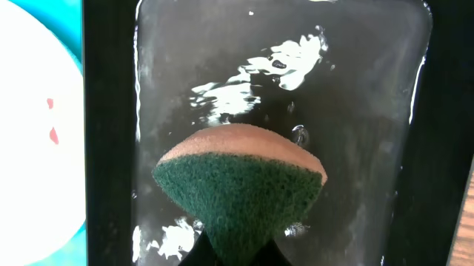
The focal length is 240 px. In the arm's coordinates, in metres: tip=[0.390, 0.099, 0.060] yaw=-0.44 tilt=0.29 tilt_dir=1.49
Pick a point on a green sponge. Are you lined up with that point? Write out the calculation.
Green sponge: pixel (247, 193)
Where the gripper would land: (245, 168)
Gap right in the image ≈ 0.006 m
Gap up in the image ≈ 0.020 m, after correcting for the viewing angle (in raw pixels, the point is below the landing spot)
Image right, in the arm's axes = (cos(yaw), sin(yaw)) = (cos(-0.44), sin(-0.44)) = (0.905, -0.426)
Image up, in the arm's axes = (-sin(yaw), cos(yaw)) = (0.426, 0.905)
Move = gap right × image right + gap up × image up = 0.006 × (0.905, -0.426) + 0.020 × (0.426, 0.905) = (0.014, 0.016) m
New position = tip + move = (0.390, 0.099) + (0.014, 0.016) = (0.404, 0.115) m
Length of the move = √(0.014² + 0.016²) = 0.021 m
Lined up (within 0.02 m)? 0.021 ≥ 0.02, so no
